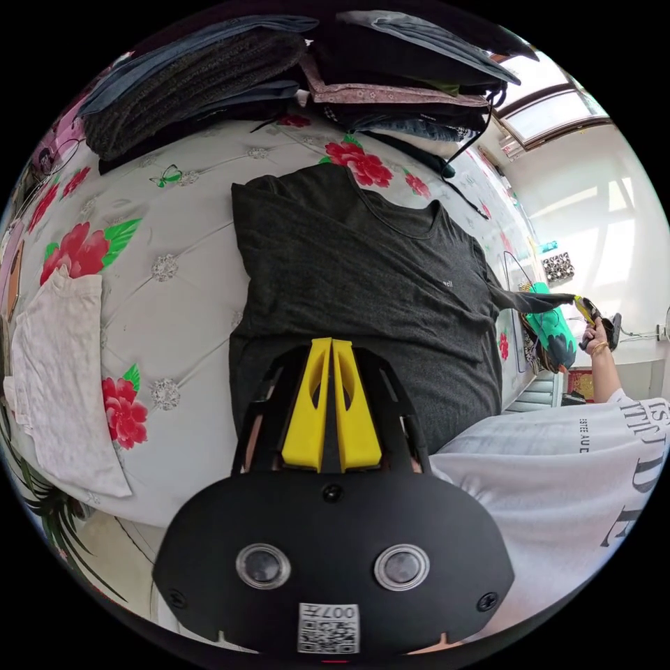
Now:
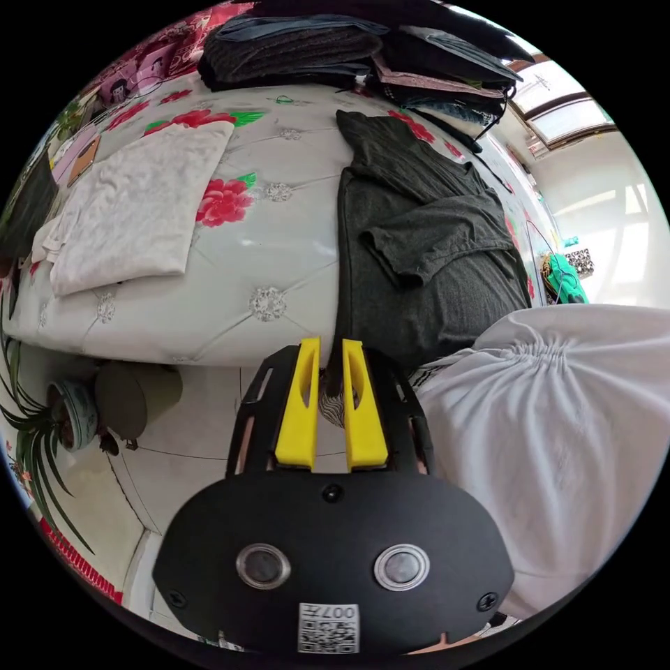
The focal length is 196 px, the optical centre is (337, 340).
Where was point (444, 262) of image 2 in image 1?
hidden
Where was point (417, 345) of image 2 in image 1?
hidden
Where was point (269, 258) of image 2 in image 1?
[185, 479]
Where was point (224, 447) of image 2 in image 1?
hidden
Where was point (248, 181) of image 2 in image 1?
[134, 381]
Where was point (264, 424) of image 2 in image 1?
on the gripper
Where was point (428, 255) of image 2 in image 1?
hidden
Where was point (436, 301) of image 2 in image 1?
hidden
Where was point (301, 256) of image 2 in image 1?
[210, 474]
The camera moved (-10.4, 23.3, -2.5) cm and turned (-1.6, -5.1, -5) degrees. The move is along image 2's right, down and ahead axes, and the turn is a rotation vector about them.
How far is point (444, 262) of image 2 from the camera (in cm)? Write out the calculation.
Match in image 1: hidden, so can't triangulate
Depth by eye ~ 27.0 cm
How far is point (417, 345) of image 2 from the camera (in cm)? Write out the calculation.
Match in image 1: hidden, so can't triangulate
Depth by eye ~ 25.5 cm
